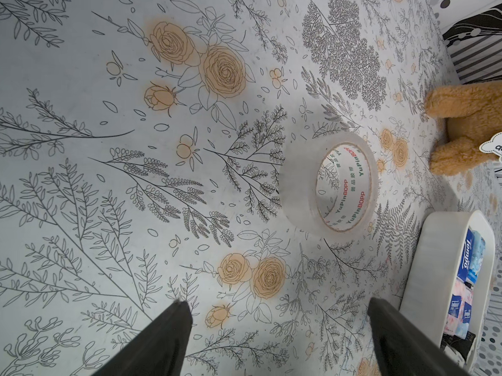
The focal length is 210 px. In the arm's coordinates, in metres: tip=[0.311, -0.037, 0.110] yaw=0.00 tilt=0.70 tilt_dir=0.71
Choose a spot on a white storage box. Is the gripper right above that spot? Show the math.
White storage box: at (431, 279)
Going straight down, the gripper lands at: (211, 248)
Gap right in the picture ≈ 0.318 m
Gap up in the picture ≈ -0.087 m
Picture right, in the arm's axes = (cos(yaw), sin(yaw)) = (cos(0.00), sin(0.00)) = (1.000, 0.000)
Picture up, in the arm's axes = (-sin(yaw), cos(yaw)) = (0.000, 1.000)
Move = gap right × picture right + gap up × picture up = 0.318 × (1.000, 0.000) + (-0.087) × (0.000, 1.000) = (0.318, -0.087) m
New position = tip + move = (0.311, -0.037) + (0.318, -0.087) = (0.629, -0.124) m
Distance to move = √(0.318² + (-0.087)²) = 0.330 m
Lined up (within 0.02 m)? 0.330 ≥ 0.02, so no
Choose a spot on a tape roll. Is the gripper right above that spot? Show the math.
Tape roll: at (333, 161)
Going straight down, the gripper lands at: (211, 248)
Gap right in the picture ≈ 0.143 m
Gap up in the picture ≈ 0.075 m
Picture right, in the arm's axes = (cos(yaw), sin(yaw)) = (cos(0.00), sin(0.00)) = (1.000, 0.000)
Picture up, in the arm's axes = (-sin(yaw), cos(yaw)) = (0.000, 1.000)
Move = gap right × picture right + gap up × picture up = 0.143 × (1.000, 0.000) + 0.075 × (0.000, 1.000) = (0.143, 0.075) m
New position = tip + move = (0.311, -0.037) + (0.143, 0.075) = (0.454, 0.038) m
Distance to move = √(0.143² + 0.075²) = 0.161 m
Lined up (within 0.02 m)? 0.161 ≥ 0.02, so no
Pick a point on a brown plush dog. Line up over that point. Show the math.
Brown plush dog: at (475, 114)
Going straight down, the gripper lands at: (211, 248)
Gap right in the picture ≈ 0.388 m
Gap up in the picture ≈ 0.149 m
Picture right, in the arm's axes = (cos(yaw), sin(yaw)) = (cos(0.00), sin(0.00)) = (1.000, 0.000)
Picture up, in the arm's axes = (-sin(yaw), cos(yaw)) = (0.000, 1.000)
Move = gap right × picture right + gap up × picture up = 0.388 × (1.000, 0.000) + 0.149 × (0.000, 1.000) = (0.388, 0.149) m
New position = tip + move = (0.311, -0.037) + (0.388, 0.149) = (0.699, 0.112) m
Distance to move = √(0.388² + 0.149²) = 0.416 m
Lined up to begin with (within 0.02 m)? 0.416 ≥ 0.02, so no
